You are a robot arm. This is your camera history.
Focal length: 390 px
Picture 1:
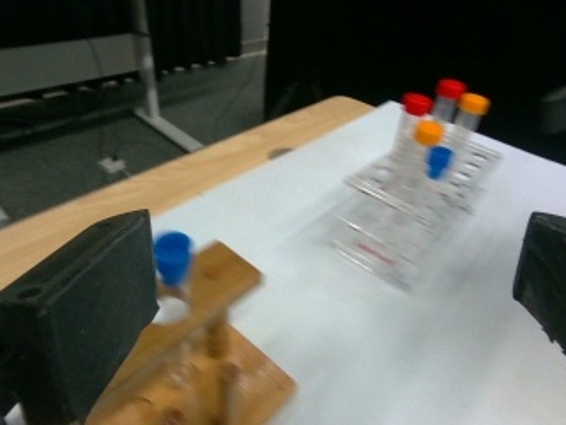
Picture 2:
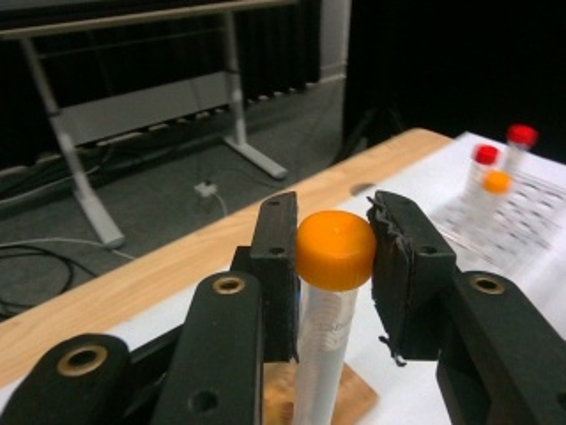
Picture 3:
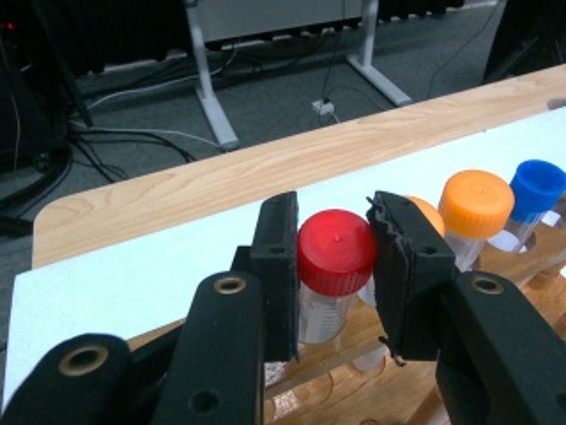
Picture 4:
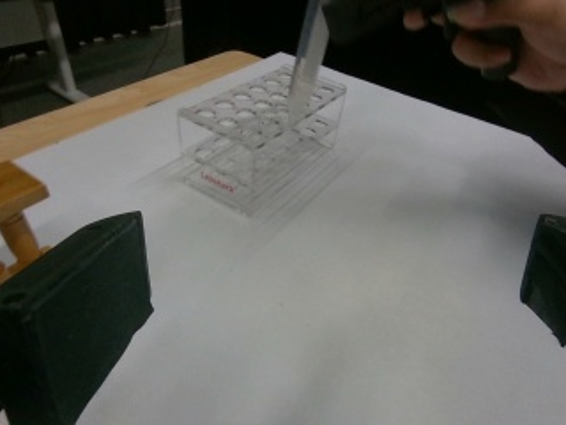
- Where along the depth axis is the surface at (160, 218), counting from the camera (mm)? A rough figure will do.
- 323 millimeters
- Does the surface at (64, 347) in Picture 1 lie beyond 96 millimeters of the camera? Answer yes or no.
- No
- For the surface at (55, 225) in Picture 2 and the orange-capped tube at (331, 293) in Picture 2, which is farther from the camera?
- The surface at (55, 225) in Picture 2
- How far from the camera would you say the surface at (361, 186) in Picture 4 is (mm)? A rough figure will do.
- 385 millimeters
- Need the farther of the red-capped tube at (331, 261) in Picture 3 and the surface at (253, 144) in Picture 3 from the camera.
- The surface at (253, 144) in Picture 3
